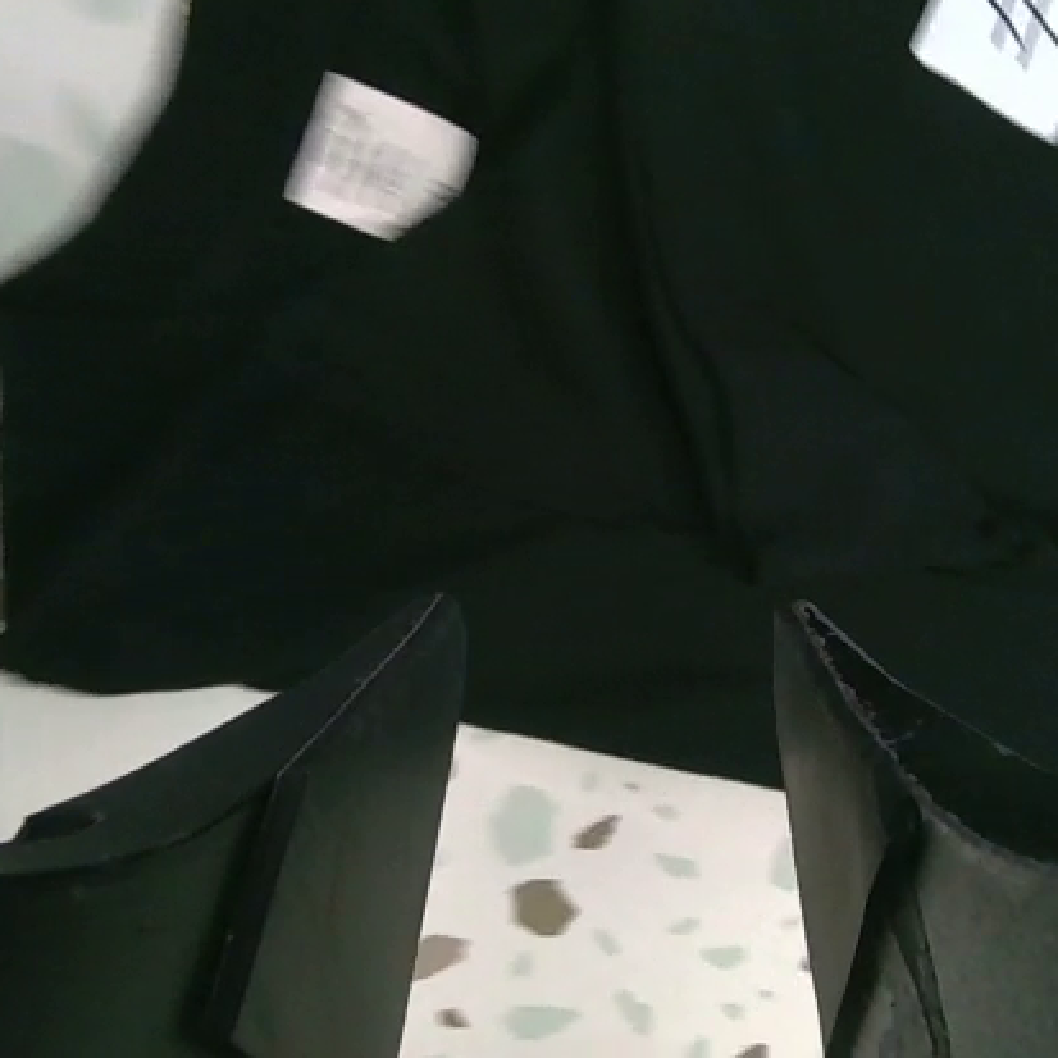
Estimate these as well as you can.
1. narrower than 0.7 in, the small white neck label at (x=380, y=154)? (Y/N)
N
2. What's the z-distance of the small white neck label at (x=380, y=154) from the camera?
221 mm
